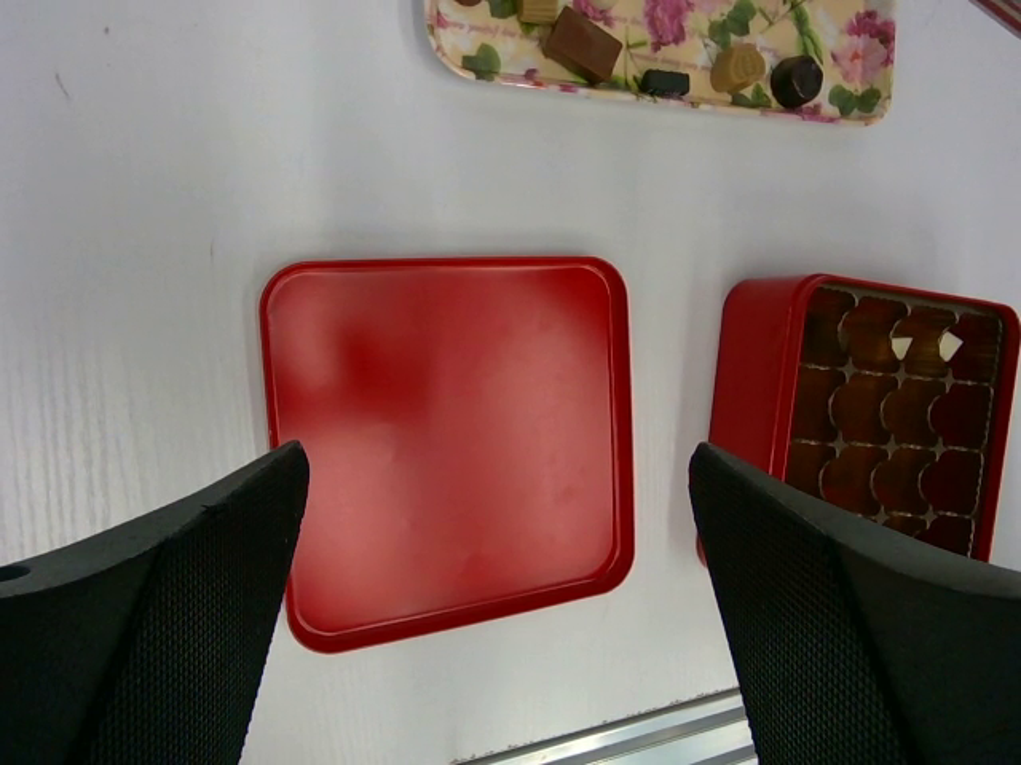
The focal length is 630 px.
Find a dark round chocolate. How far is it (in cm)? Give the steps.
Location: (795, 80)
Edges: (773, 87), (822, 75)
Size in the image = sqrt((822 - 773)^2 + (87 - 75)^2) = 50 px
Real size: about 2.9 cm
Depth = focal length * real size / size in the image = 630 * 2.9 / 50 = 36.5 cm
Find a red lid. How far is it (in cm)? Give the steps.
Location: (452, 394)
Edges: (441, 260), (459, 624)
Size in the image = sqrt((459 - 441)^2 + (624 - 260)^2) = 364 px
Real size: about 18.9 cm
Depth = focal length * real size / size in the image = 630 * 18.9 / 364 = 32.7 cm
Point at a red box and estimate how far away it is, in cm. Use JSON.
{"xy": [881, 434], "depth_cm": 36.7}
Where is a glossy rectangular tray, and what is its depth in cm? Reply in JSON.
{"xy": [678, 35], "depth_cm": 34.1}
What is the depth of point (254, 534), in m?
0.118
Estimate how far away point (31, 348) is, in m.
0.251
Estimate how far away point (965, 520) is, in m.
0.393
